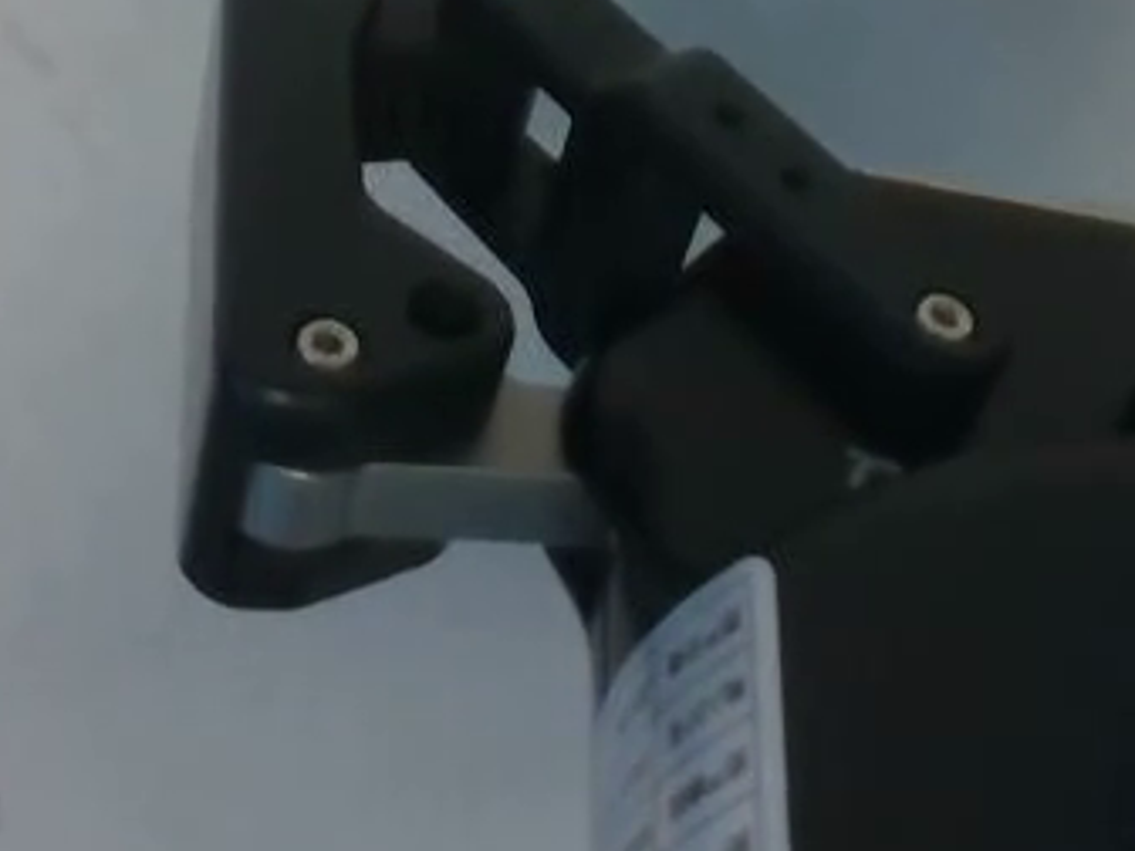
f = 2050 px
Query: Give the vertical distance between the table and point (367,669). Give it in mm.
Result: 0 mm
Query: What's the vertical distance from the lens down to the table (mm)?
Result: 263 mm
